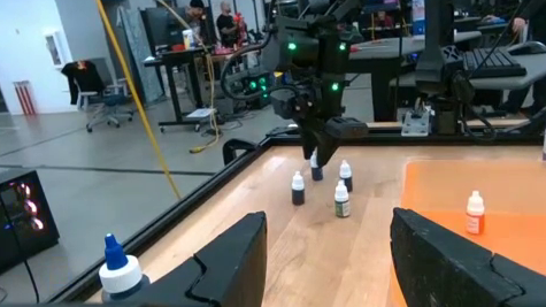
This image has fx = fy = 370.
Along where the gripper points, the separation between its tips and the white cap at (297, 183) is 399 millimeters.
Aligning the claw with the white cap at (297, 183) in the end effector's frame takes 4 millimeters left and 169 millimeters down.
